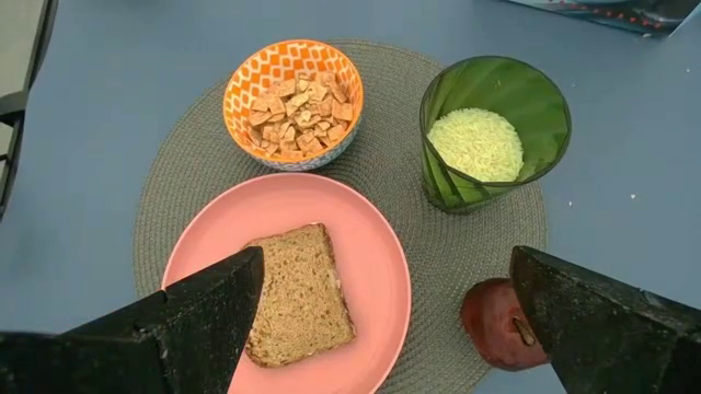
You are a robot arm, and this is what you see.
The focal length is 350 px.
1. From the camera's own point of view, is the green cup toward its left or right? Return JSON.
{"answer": "right"}
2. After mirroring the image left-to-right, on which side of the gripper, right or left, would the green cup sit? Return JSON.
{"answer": "left"}
